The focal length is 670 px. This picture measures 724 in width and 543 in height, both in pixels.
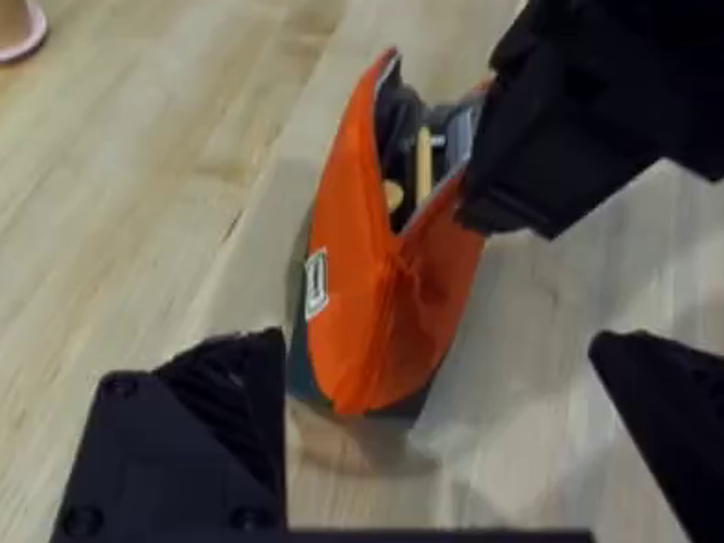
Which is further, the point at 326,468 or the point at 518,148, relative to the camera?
the point at 326,468

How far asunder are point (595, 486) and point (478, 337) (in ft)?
0.337

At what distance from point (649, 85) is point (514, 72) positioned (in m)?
0.084

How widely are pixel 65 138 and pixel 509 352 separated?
0.335m

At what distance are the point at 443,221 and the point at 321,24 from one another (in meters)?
0.302

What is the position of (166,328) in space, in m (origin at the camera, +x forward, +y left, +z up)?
(0.387, 0.116, -0.034)

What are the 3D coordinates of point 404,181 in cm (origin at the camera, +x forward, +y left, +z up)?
(42.9, -2.6, 5.6)

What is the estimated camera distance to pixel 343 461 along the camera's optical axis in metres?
0.356

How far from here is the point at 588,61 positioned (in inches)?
7.21

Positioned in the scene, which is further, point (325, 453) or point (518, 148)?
point (325, 453)

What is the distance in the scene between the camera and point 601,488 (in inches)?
14.51

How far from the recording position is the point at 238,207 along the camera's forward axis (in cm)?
44.8

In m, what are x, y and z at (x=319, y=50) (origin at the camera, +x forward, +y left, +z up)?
(0.554, 0.035, 0.180)

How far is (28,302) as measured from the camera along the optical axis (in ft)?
1.258

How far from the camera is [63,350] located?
0.369 metres

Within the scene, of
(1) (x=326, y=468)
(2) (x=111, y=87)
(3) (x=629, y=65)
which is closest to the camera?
(3) (x=629, y=65)

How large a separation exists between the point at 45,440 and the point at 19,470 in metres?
0.019

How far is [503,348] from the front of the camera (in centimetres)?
41.1

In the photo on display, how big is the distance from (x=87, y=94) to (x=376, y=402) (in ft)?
1.085

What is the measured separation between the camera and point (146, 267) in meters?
0.410

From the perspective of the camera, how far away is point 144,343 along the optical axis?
379mm

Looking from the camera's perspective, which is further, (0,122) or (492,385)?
(0,122)

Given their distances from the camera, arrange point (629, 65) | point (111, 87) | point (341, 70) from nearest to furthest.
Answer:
1. point (629, 65)
2. point (111, 87)
3. point (341, 70)
